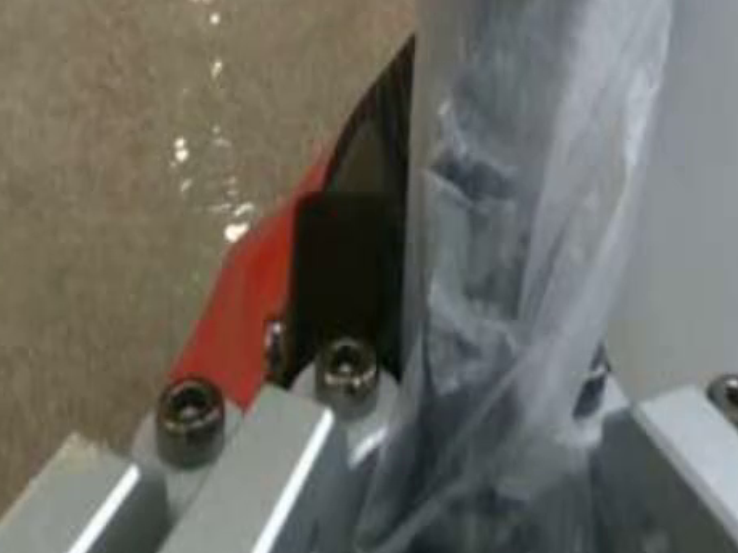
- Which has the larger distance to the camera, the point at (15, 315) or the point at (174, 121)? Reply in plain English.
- The point at (174, 121).
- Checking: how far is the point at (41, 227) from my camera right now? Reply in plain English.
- Roughly 40.8 centimeters from the viewpoint.
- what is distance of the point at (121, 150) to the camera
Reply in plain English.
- Its depth is about 43.6 centimeters.
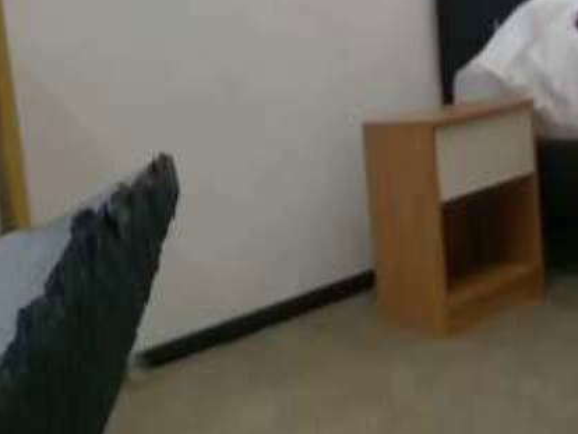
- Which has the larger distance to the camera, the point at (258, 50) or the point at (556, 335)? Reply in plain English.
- The point at (258, 50).
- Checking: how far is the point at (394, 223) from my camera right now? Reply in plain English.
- Roughly 189.8 centimeters from the viewpoint.
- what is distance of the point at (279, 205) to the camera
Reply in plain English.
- Its depth is about 213.0 centimeters.
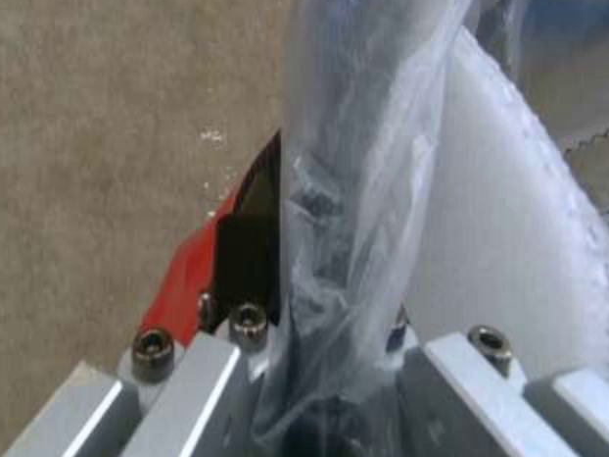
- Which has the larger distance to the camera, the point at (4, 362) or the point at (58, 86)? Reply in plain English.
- The point at (58, 86).
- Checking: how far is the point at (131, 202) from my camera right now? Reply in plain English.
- Roughly 52.8 centimeters from the viewpoint.
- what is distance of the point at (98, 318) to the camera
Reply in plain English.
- Its depth is about 46.3 centimeters.
